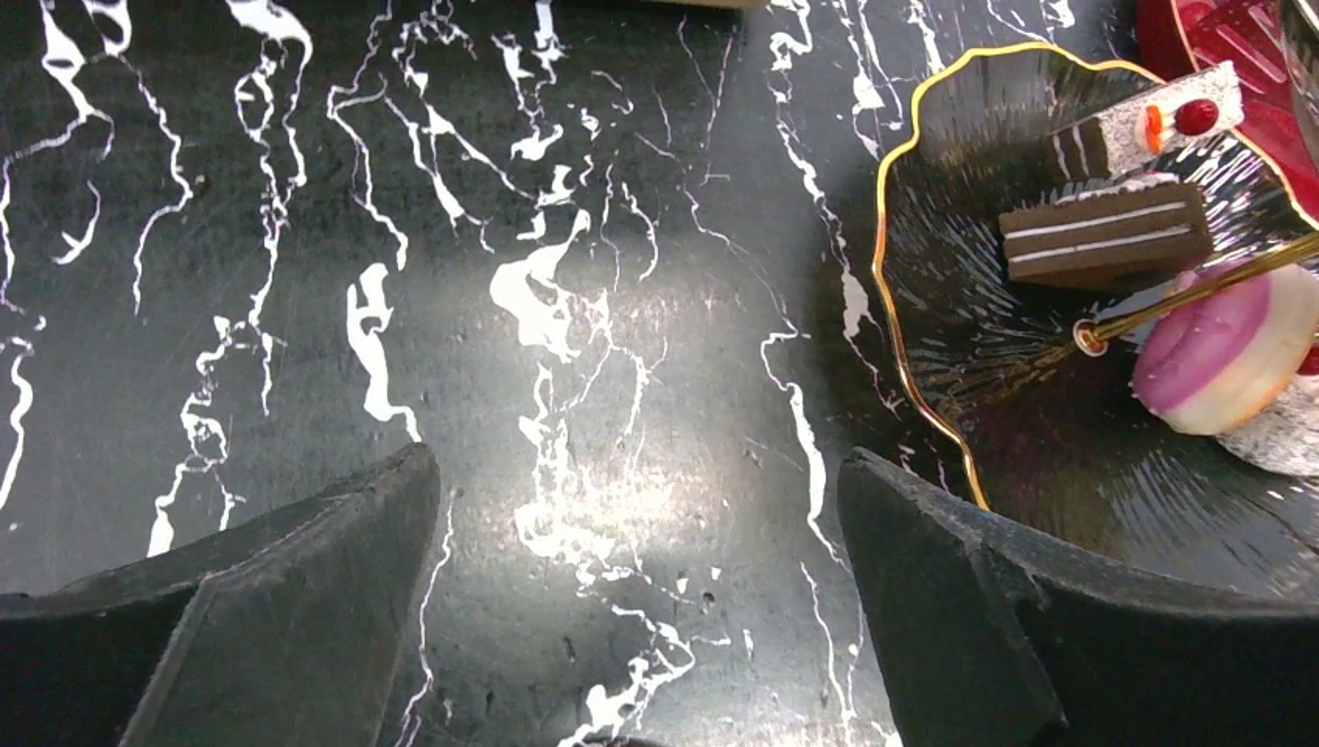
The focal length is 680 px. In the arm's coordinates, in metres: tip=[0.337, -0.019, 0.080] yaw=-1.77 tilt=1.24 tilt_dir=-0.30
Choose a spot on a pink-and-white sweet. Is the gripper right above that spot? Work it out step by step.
Pink-and-white sweet: at (1221, 343)
Going straight down, the gripper lands at: (579, 508)
Offset right in the image ≈ 0.214 m
Offset up in the image ≈ 0.056 m
Image right, in the arm's axes = (cos(yaw), sin(yaw)) = (cos(-1.77), sin(-1.77)) = (-0.198, -0.980)
Image up, in the arm's axes = (-sin(yaw), cos(yaw)) = (0.980, -0.198)
Move = offset right × image right + offset up × image up = 0.214 × (-0.198, -0.980) + 0.056 × (0.980, -0.198) = (0.013, -0.221) m
Target = tip + move = (0.337, -0.019) + (0.013, -0.221) = (0.350, -0.240) m
Distance to move = √(0.013² + (-0.221)²) = 0.221 m
Lined up (within 0.02 m)? 0.221 ≥ 0.02, so no
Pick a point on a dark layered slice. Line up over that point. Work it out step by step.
Dark layered slice: at (1105, 234)
Going straight down, the gripper lands at: (579, 508)
Offset right in the image ≈ 0.204 m
Offset up in the image ≈ 0.112 m
Image right, in the arm's axes = (cos(yaw), sin(yaw)) = (cos(-1.77), sin(-1.77)) = (-0.198, -0.980)
Image up, in the arm's axes = (-sin(yaw), cos(yaw)) = (0.980, -0.198)
Move = offset right × image right + offset up × image up = 0.204 × (-0.198, -0.980) + 0.112 × (0.980, -0.198) = (0.069, -0.222) m
Target = tip + move = (0.337, -0.019) + (0.069, -0.222) = (0.406, -0.241) m
Distance to move = √(0.069² + (-0.222)²) = 0.232 m
Lined up to begin with (within 0.02 m)? 0.232 ≥ 0.02, so no
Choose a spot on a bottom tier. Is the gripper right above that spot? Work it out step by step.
Bottom tier: at (965, 312)
Going straight down, the gripper lands at: (579, 508)
Offset right in the image ≈ 0.146 m
Offset up in the image ≈ 0.079 m
Image right, in the arm's axes = (cos(yaw), sin(yaw)) = (cos(-1.77), sin(-1.77)) = (-0.198, -0.980)
Image up, in the arm's axes = (-sin(yaw), cos(yaw)) = (0.980, -0.198)
Move = offset right × image right + offset up × image up = 0.146 × (-0.198, -0.980) + 0.079 × (0.980, -0.198) = (0.049, -0.159) m
Target = tip + move = (0.337, -0.019) + (0.049, -0.159) = (0.386, -0.178) m
Distance to move = √(0.049² + (-0.159)²) = 0.166 m
Lined up (within 0.02 m)? 0.166 ≥ 0.02, so no
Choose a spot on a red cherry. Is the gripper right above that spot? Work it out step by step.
Red cherry: at (1196, 117)
Going straight down, the gripper lands at: (579, 508)
Offset right in the image ≈ 0.224 m
Offset up in the image ≈ 0.148 m
Image right, in the arm's axes = (cos(yaw), sin(yaw)) = (cos(-1.77), sin(-1.77)) = (-0.198, -0.980)
Image up, in the arm's axes = (-sin(yaw), cos(yaw)) = (0.980, -0.198)
Move = offset right × image right + offset up × image up = 0.224 × (-0.198, -0.980) + 0.148 × (0.980, -0.198) = (0.101, -0.249) m
Target = tip + move = (0.337, -0.019) + (0.101, -0.249) = (0.438, -0.268) m
Distance to move = √(0.101² + (-0.249)²) = 0.269 m
Lined up (within 0.02 m)? 0.269 ≥ 0.02, so no
